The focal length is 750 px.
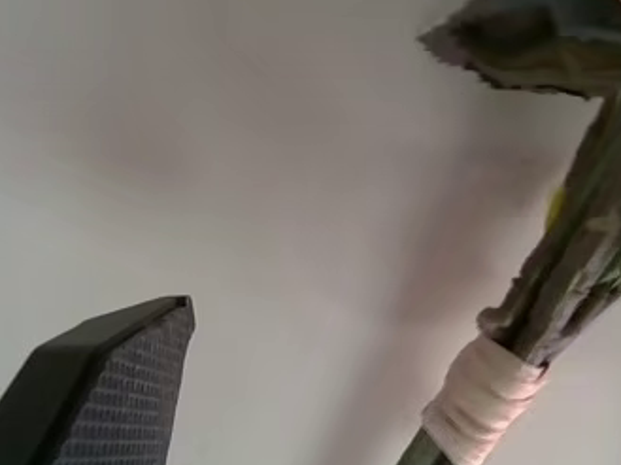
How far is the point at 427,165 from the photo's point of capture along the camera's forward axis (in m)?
0.126

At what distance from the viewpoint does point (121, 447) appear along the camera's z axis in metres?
0.080

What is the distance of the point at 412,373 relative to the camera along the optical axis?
0.137m

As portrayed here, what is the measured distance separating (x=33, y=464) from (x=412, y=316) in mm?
81

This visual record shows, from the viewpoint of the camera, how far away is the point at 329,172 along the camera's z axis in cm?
12.8

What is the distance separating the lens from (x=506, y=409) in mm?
103

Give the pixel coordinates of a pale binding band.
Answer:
(482, 397)

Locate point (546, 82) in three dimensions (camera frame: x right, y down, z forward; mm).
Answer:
(26, -16, 79)

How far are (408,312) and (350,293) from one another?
0.011 meters

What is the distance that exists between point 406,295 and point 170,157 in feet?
0.156

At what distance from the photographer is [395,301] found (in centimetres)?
13.4

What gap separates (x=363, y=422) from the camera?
141 millimetres

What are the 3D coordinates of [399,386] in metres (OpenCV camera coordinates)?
(0.017, 0.029, 0.138)

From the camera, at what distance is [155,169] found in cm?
12.9

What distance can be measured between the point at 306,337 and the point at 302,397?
0.013m
